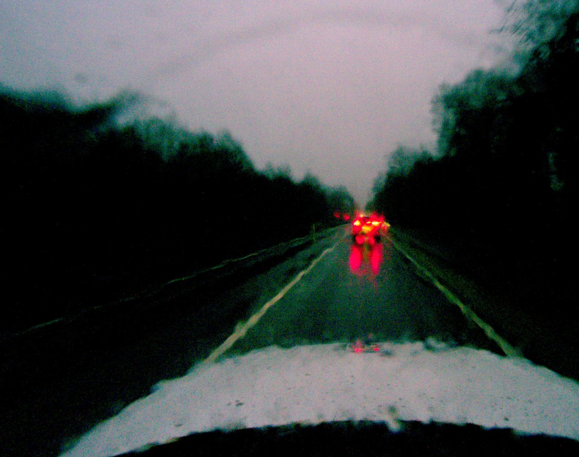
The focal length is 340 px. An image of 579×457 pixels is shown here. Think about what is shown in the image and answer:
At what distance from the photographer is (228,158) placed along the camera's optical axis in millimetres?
42762

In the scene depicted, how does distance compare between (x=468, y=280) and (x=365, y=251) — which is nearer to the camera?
(x=468, y=280)

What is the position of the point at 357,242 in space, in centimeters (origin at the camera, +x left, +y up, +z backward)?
(-396, -86, -1969)

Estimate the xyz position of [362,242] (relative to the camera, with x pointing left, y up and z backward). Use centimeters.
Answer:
(-421, -82, -1955)

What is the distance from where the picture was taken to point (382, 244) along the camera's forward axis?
19.3 metres

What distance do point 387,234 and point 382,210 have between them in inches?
55.9

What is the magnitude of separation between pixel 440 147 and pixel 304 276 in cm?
2800

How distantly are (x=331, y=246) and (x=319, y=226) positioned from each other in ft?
72.1

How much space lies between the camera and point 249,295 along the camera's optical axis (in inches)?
271

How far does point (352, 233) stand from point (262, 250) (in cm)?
562

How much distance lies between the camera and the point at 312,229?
127ft

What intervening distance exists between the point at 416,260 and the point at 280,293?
5953mm

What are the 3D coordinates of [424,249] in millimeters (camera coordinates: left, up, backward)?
(-6280, -1005, -15188)

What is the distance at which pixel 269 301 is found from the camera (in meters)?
6.43

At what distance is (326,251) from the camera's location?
15000mm

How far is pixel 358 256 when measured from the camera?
19624mm

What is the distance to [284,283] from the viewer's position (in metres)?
7.69

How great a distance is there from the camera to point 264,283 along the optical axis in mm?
8049

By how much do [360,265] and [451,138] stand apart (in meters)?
9.71
